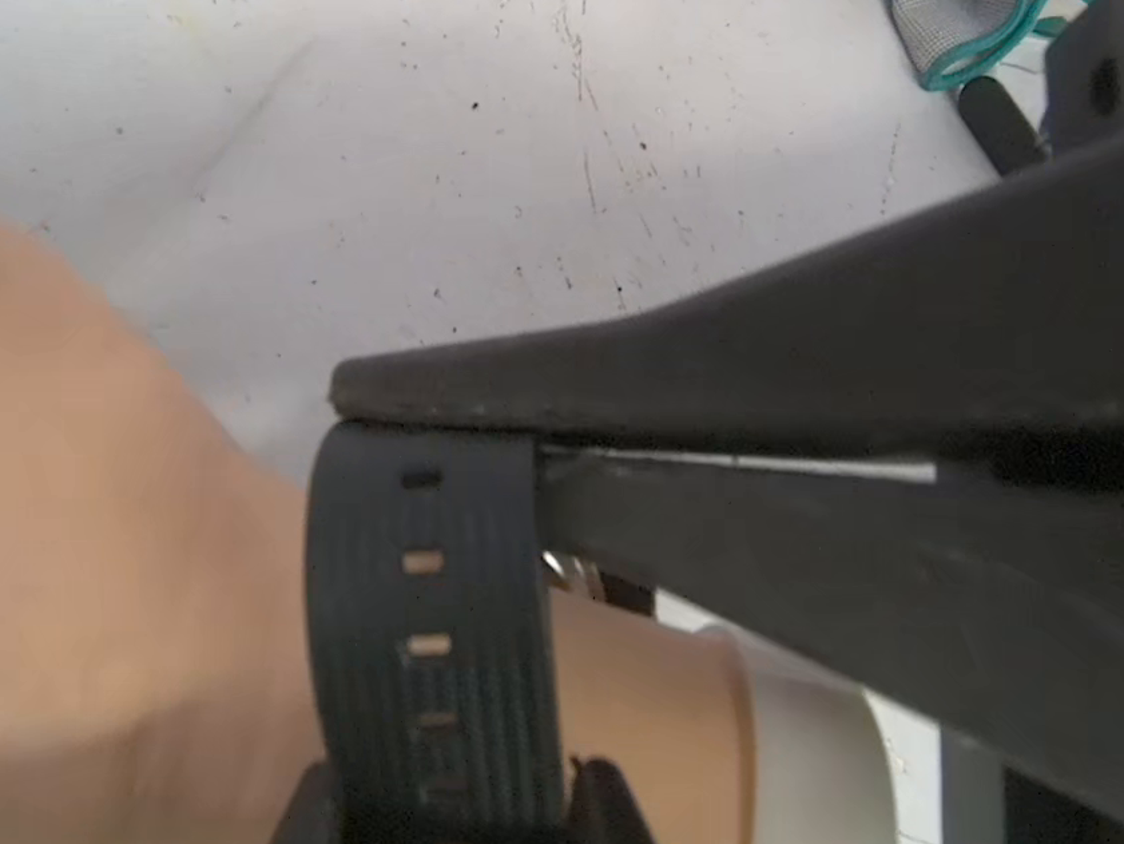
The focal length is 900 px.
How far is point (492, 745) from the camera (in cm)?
8.3
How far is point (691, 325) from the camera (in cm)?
8.0
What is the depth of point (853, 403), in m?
0.073
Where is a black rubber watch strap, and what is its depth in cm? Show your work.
Location: (423, 579)
Edge pixels: (312, 659), (548, 639)
Size in pixels = √((548 - 312)² + (659 - 639)²) = 237 px
Real size ≈ 2.2 cm
Depth = focal length · real size / size in pixels = 900 · 2.2 / 237 = 8.4 cm
